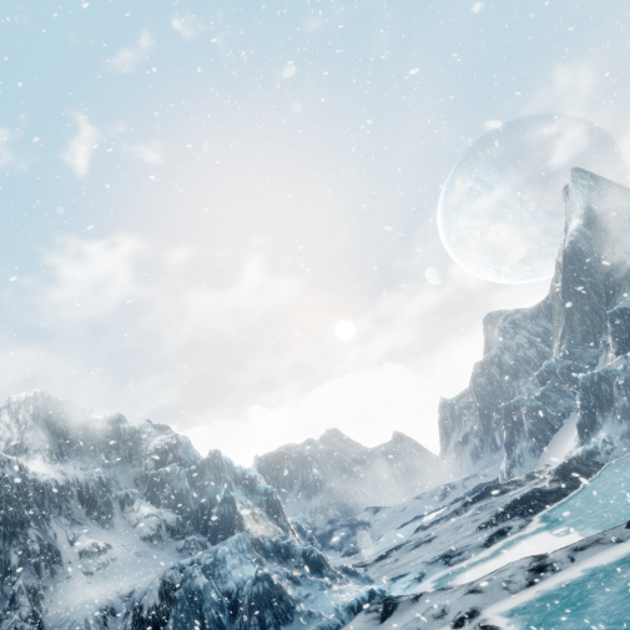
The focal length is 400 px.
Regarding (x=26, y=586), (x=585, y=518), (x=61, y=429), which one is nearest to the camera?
(x=585, y=518)

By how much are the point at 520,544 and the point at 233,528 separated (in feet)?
77.1

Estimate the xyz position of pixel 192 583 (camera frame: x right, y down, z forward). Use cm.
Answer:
(-602, 1308, 1968)

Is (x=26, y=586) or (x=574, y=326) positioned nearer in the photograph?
(x=26, y=586)

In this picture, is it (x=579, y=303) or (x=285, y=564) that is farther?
(x=579, y=303)

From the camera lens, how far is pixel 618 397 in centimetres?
3195

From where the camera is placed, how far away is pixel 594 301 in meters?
52.2

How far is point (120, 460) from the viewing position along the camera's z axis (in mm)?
42776

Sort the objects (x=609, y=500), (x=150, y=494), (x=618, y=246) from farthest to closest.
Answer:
(x=618, y=246) > (x=150, y=494) > (x=609, y=500)

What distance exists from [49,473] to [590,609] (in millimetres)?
41688

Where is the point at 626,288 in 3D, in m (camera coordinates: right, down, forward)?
(36.68, -3.14, 47.99)

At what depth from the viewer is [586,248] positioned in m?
56.4

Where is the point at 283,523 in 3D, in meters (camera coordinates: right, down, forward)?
(-3.08, 19.92, 38.68)

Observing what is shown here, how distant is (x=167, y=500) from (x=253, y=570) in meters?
18.6

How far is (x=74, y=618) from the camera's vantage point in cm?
2026

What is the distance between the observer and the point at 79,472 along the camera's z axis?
38308mm

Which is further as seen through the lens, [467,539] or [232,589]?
[467,539]

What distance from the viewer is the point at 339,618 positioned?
16872 millimetres

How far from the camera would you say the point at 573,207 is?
210ft

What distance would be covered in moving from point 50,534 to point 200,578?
52.7ft

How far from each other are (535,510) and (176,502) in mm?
28812

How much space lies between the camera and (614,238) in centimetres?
5231

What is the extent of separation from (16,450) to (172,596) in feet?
95.1
